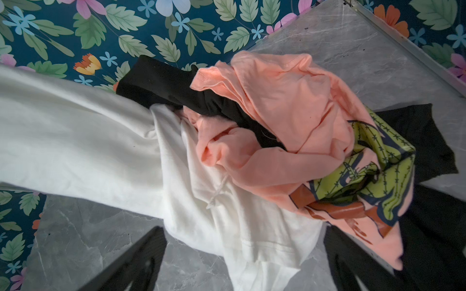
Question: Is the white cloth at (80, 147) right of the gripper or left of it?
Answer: Left.

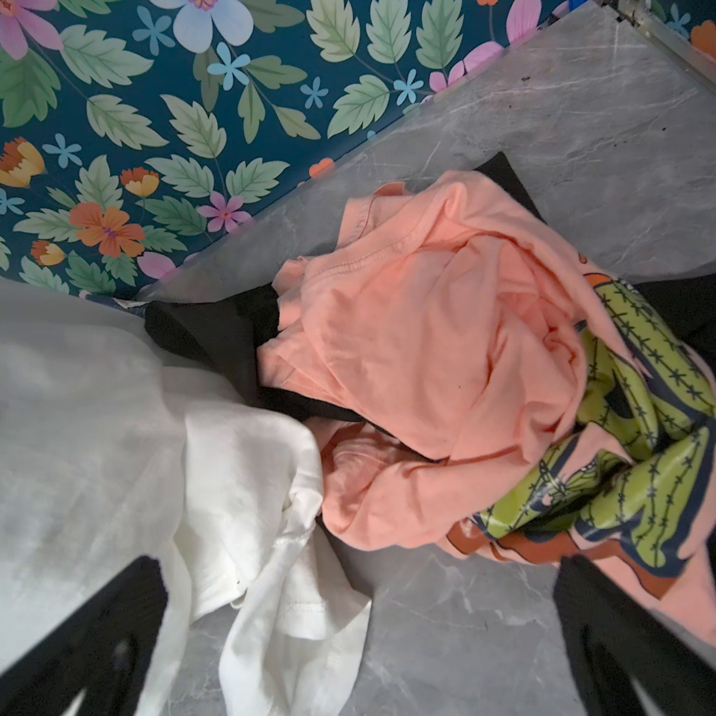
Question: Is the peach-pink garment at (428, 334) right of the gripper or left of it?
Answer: Right.

